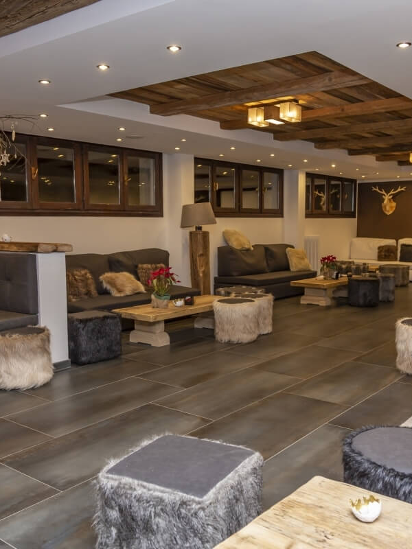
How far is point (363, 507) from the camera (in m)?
1.576
